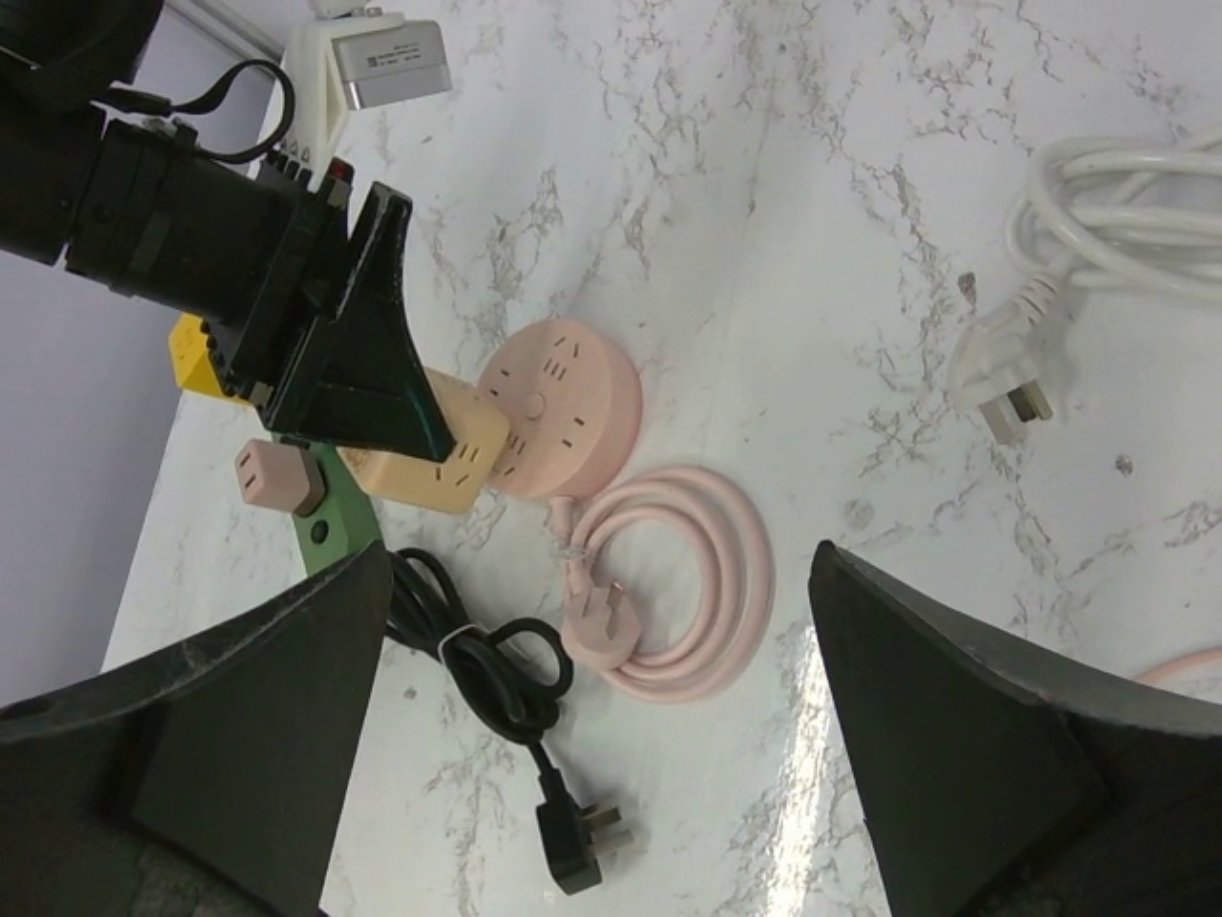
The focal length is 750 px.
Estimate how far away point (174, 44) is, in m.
0.738
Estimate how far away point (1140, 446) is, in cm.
26.5
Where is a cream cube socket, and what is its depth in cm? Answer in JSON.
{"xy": [447, 488], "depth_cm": 35.9}
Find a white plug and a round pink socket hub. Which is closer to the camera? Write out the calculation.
White plug: at (995, 362), depth ≈ 27.1 cm
Round pink socket hub: at (566, 386), depth ≈ 39.2 cm
Compare the depths: 27.1 < 39.2
Closer: white plug
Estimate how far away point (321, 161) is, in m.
0.263
